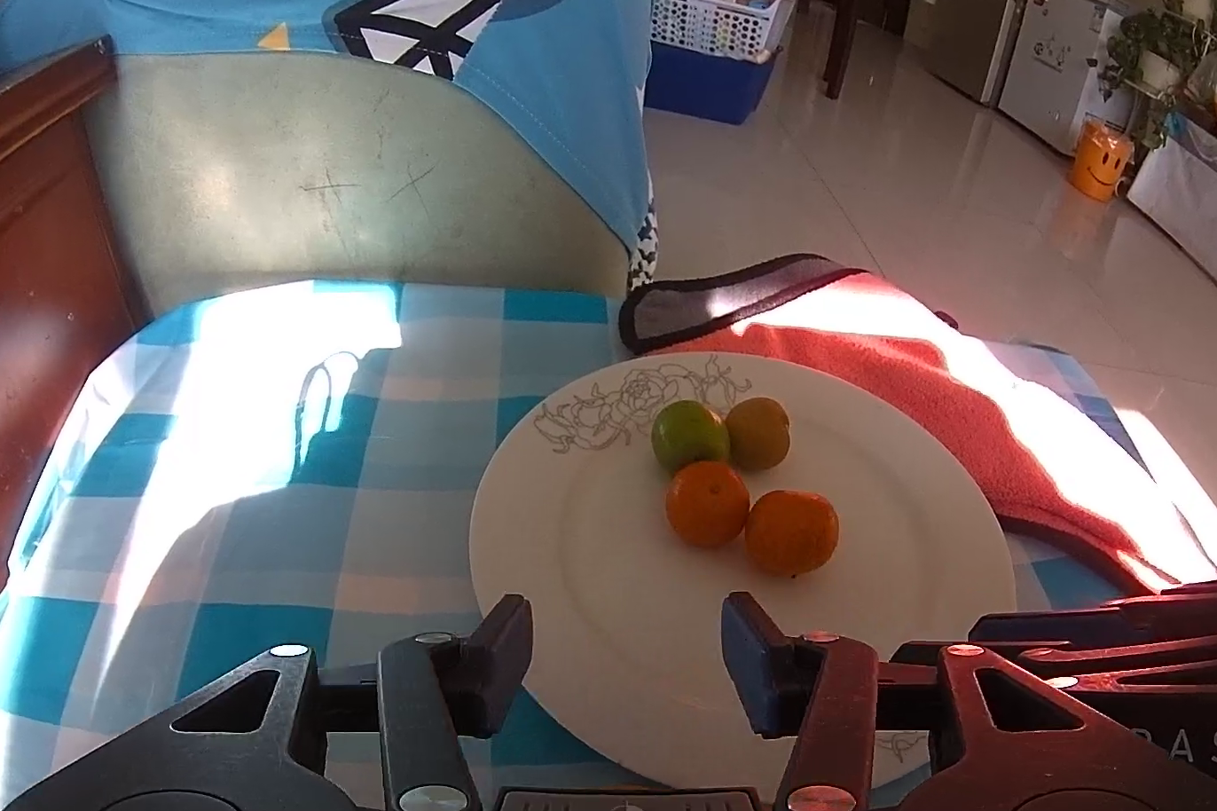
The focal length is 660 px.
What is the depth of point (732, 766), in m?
0.171
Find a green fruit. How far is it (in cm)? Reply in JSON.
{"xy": [687, 434], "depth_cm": 24.8}
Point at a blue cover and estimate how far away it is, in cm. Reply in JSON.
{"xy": [361, 15], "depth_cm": 24.3}
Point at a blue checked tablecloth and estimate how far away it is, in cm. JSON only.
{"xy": [212, 547], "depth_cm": 22.3}
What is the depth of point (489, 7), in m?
0.250
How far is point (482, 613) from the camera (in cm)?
19.9
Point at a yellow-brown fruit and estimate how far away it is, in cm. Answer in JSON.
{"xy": [757, 429], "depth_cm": 25.7}
